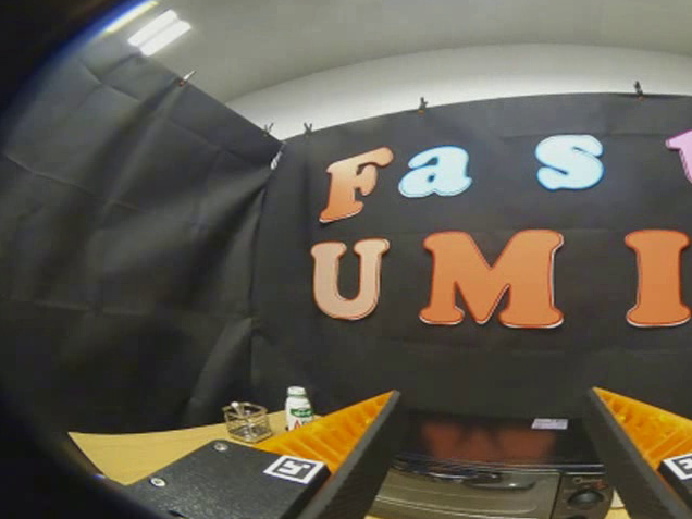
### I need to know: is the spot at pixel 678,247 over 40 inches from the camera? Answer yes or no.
No

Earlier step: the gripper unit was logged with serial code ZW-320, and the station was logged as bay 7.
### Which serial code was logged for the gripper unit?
The gripper unit's serial code was logged as ZW-320.

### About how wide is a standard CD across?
A standard CD is 12 centimetres across.

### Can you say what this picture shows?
A gripper with orange and black fingers faces a toaster oven, with a small white bottle and a wire basket to its left and big colourful letters on a black backdrop behind.

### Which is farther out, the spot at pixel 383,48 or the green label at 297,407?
spot at pixel 383,48

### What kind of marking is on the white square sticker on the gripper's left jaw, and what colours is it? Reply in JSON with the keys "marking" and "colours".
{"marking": "square tag pattern", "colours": ["black", "white"]}

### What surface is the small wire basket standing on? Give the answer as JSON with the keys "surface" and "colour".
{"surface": "table top", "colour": "light wood"}

